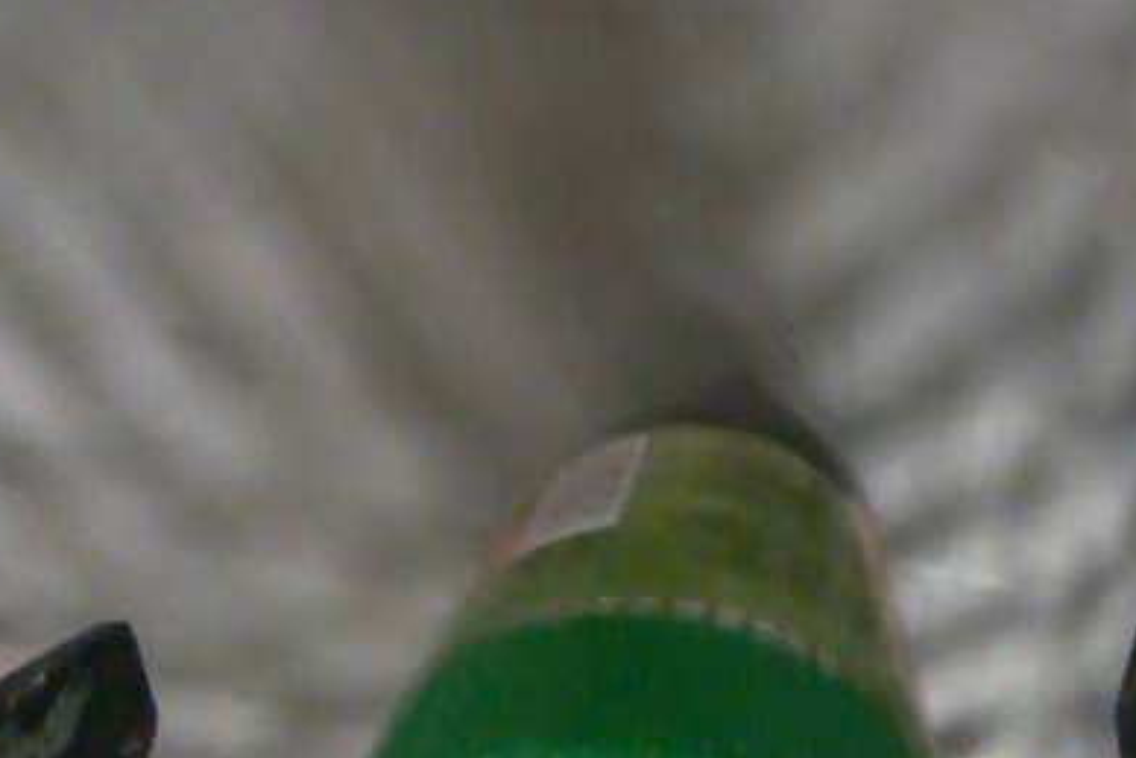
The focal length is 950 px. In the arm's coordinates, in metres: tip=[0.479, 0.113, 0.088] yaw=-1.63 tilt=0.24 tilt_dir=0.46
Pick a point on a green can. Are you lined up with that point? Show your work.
Green can: at (657, 706)
Going straight down, the gripper lands at: (642, 673)
Offset right in the picture ≈ 0.002 m
Offset up in the picture ≈ 0.003 m
Picture right, in the arm's axes = (cos(yaw), sin(yaw)) = (cos(-1.63), sin(-1.63)) = (-0.059, -0.998)
Picture up, in the arm's axes = (-sin(yaw), cos(yaw)) = (0.998, -0.059)
Move = offset right * picture right + offset up * picture up = 0.002 * (-0.059, -0.998) + 0.003 * (0.998, -0.059) = (0.003, -0.002) m
New position = tip + move = (0.479, 0.113) + (0.003, -0.002) = (0.482, 0.111) m
Length of the move = sqrt(0.003^2 + (-0.002)^2) = 0.004 m
Lined up (within 0.02 m)? 0.004 < 0.02, so yes
